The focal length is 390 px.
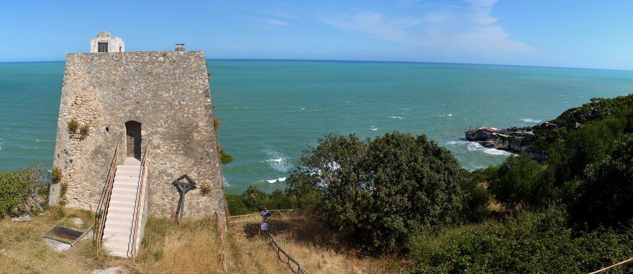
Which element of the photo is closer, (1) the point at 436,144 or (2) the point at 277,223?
(1) the point at 436,144

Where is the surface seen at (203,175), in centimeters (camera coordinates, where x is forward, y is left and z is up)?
(1656, 481, -163)

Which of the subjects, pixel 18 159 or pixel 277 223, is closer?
pixel 277 223

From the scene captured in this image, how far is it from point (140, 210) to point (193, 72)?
234 inches

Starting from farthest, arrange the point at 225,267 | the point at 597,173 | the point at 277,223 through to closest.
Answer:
the point at 277,223
the point at 597,173
the point at 225,267

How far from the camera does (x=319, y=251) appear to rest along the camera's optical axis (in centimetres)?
1642

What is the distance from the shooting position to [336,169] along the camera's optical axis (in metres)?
17.3

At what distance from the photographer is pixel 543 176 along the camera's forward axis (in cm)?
2152

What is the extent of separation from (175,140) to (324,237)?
26.3 feet

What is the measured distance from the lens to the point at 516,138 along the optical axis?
6194cm

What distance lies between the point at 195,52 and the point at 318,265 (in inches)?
394

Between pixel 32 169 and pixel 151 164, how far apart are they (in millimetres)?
6329

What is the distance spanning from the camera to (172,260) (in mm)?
13719

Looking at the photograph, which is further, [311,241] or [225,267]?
[311,241]

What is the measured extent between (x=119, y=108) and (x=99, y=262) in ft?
21.2

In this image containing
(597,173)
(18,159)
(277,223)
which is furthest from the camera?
(18,159)

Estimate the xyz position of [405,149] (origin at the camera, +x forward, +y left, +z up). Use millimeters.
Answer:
(16484, -3765, -525)

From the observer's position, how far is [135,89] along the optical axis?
16391 millimetres

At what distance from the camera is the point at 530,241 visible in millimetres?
12508

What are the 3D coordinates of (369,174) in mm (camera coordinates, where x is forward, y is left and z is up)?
(16297, -2218, -1556)

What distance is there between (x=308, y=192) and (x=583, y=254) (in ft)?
40.5

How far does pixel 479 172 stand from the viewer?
34000 mm

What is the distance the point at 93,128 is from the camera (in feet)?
54.4
